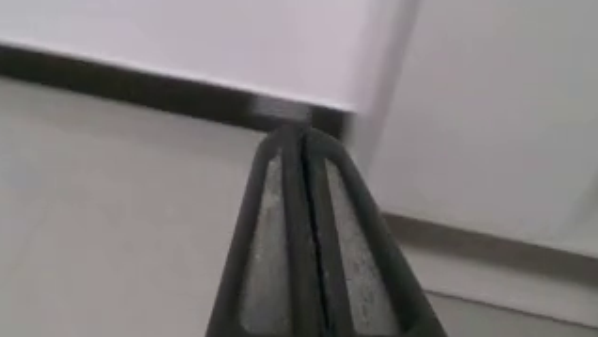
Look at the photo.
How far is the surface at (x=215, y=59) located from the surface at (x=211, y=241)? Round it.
My estimate is 25 centimetres.

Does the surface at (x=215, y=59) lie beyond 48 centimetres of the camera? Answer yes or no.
yes

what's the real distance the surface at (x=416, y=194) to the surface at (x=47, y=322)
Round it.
Around 41 centimetres.

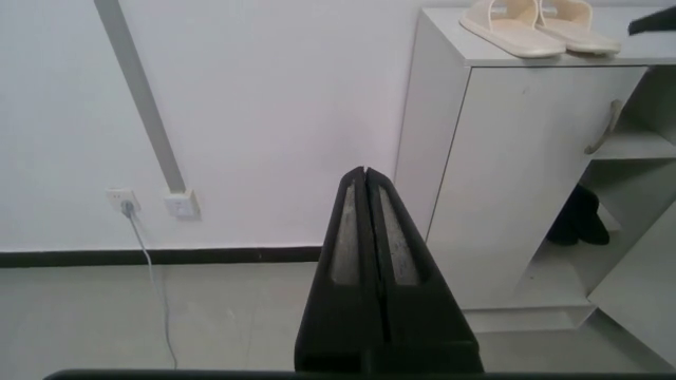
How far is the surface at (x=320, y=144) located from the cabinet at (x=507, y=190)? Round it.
My estimate is 37 centimetres.

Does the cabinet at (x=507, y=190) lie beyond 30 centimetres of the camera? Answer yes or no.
yes

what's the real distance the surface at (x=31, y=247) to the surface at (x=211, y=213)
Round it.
Around 48 centimetres.

